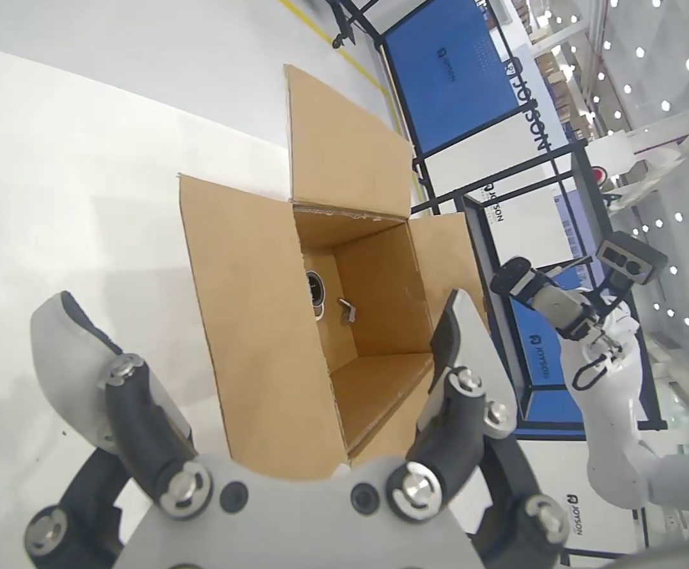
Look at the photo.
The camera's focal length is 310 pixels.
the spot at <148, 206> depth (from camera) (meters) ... 0.31
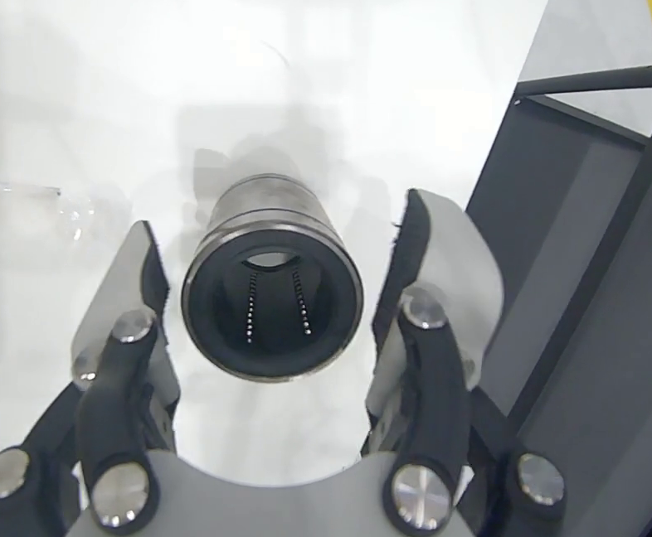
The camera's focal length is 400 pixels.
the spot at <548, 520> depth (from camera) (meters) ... 0.07
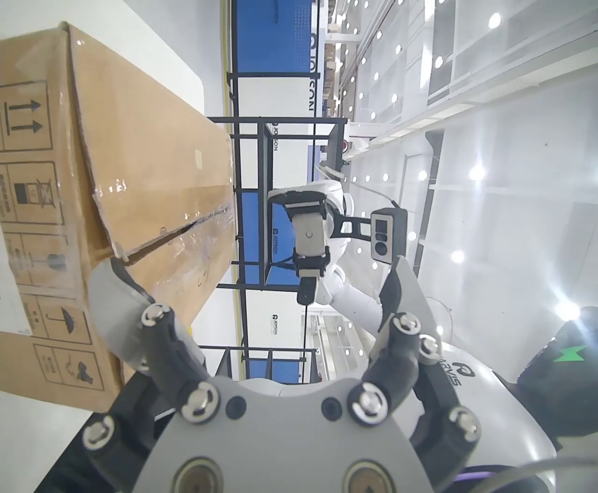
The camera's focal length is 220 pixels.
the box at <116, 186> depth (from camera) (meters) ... 0.13
